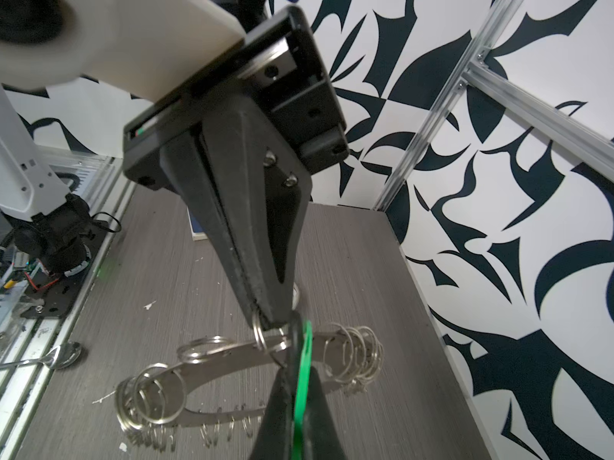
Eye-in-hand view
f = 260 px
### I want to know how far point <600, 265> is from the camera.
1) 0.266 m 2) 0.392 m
2

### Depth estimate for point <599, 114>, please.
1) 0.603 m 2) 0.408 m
2

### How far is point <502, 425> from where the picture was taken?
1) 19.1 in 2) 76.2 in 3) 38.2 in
1

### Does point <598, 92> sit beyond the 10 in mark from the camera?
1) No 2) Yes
2

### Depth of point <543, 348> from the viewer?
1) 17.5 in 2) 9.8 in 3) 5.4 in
1

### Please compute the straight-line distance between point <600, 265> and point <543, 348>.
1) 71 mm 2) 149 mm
2

